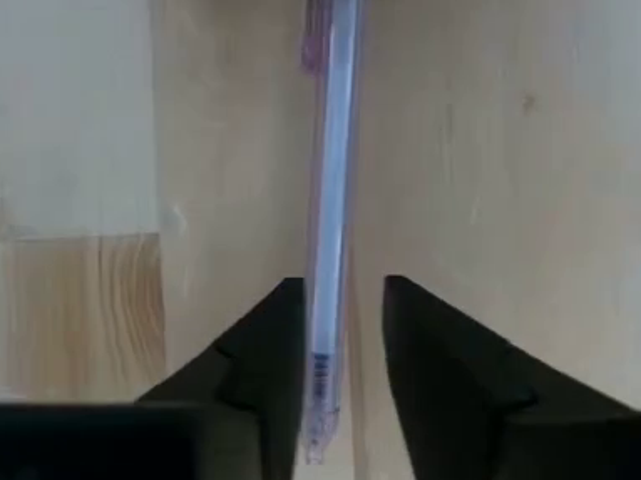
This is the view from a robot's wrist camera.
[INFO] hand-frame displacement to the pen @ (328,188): left: 0.4 cm, up: 2.0 cm, forward: 1.5 cm
